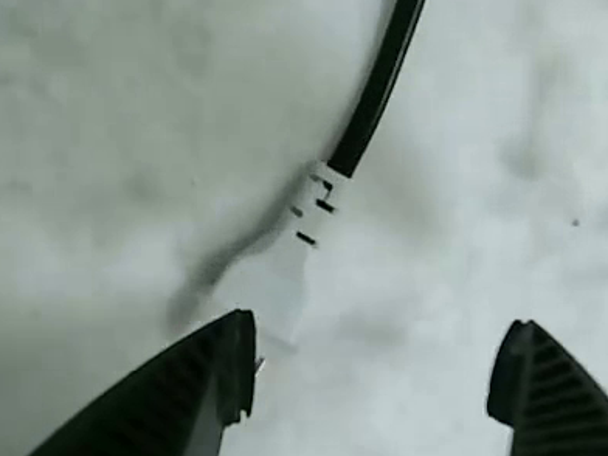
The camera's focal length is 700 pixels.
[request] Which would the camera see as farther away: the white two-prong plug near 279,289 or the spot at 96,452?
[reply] white two-prong plug near 279,289
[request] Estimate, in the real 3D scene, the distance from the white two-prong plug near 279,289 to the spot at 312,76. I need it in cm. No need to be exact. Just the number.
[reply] 5
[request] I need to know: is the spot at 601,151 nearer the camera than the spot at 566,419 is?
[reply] no
